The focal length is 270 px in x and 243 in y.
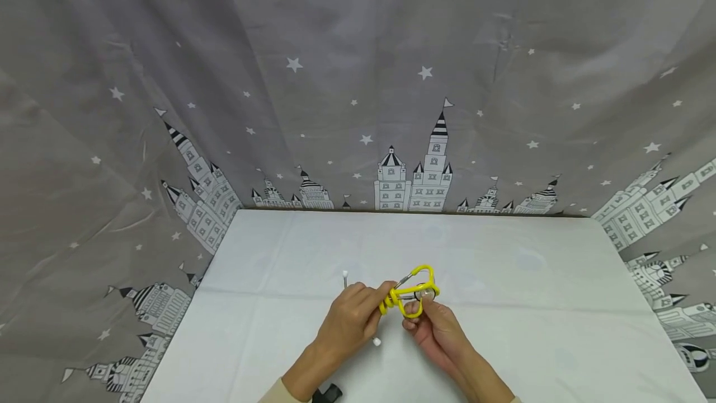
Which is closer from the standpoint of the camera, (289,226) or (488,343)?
(488,343)

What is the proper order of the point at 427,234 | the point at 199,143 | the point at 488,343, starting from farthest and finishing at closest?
the point at 427,234 → the point at 199,143 → the point at 488,343

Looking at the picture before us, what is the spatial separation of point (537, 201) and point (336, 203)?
1.704 ft

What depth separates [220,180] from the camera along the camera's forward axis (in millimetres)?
693

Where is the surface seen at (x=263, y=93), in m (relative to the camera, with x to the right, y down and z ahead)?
(-0.187, -0.211, 0.473)

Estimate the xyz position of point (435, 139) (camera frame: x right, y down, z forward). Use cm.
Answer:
(14.0, -14.7, 57.3)

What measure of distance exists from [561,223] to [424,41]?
25.13 inches

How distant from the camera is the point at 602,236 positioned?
27.41 inches

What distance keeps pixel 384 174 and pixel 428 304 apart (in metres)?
0.339

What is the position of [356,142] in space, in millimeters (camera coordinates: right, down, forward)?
(-28, -140, 577)

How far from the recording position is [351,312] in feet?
1.351

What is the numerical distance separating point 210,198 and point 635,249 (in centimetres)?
103.6

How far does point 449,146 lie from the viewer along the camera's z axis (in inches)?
23.10

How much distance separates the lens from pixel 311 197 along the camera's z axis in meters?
0.735

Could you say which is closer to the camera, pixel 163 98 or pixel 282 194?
pixel 163 98

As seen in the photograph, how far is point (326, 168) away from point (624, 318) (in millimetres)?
707

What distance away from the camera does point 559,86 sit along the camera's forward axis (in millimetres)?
439

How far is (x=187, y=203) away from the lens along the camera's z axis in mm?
593

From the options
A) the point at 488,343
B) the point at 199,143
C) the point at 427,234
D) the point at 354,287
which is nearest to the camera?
the point at 354,287

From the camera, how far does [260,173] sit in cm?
68.6

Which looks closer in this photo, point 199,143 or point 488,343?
point 488,343

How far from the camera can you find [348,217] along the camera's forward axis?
0.773 m

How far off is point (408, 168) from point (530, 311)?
1.407ft
